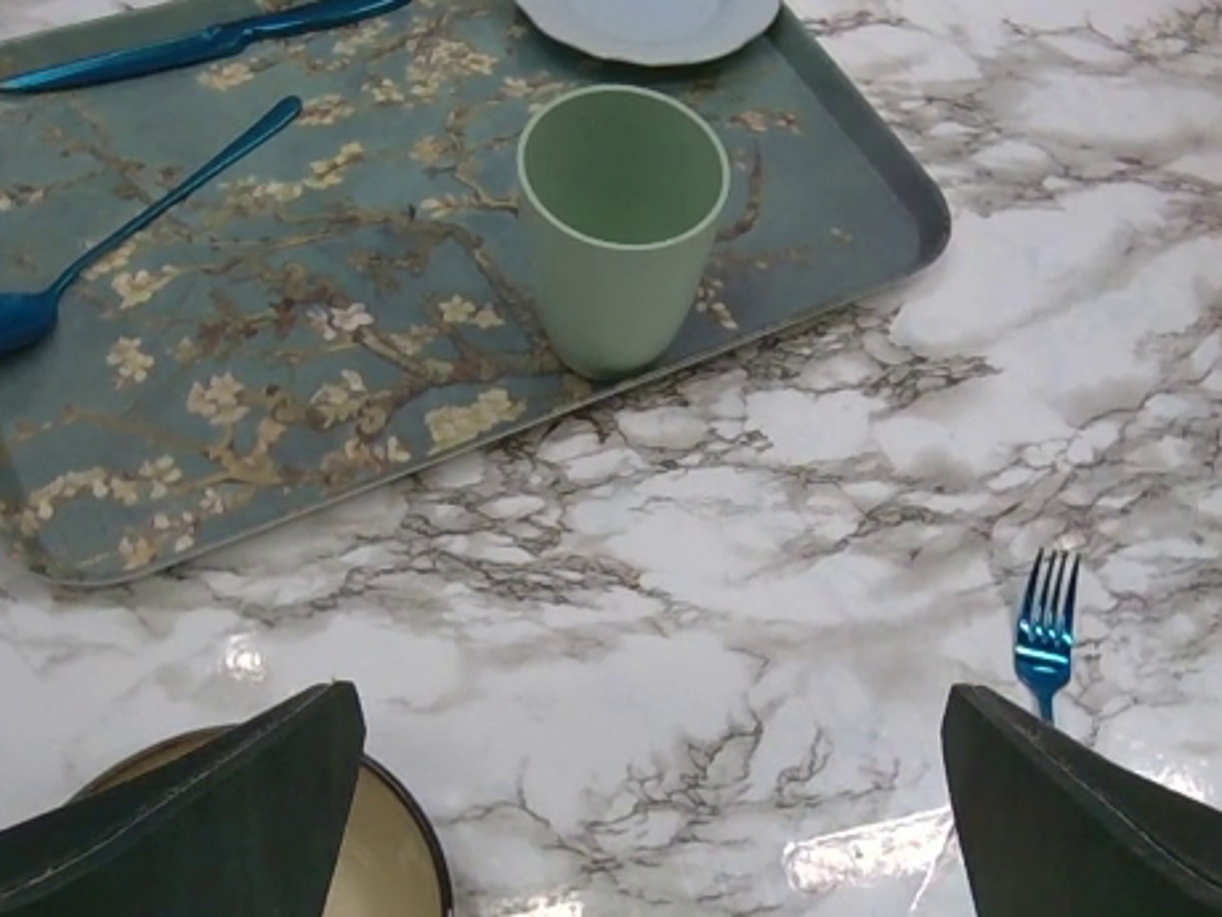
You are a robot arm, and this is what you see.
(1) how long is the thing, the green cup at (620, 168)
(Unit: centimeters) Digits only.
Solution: 11.1
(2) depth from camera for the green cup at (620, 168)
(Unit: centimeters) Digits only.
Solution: 41.5
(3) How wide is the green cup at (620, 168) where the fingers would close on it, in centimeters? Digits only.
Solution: 6.7
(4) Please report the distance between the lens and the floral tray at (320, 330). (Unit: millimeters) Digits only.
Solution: 461
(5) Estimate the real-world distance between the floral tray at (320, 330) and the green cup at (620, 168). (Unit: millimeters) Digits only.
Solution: 154
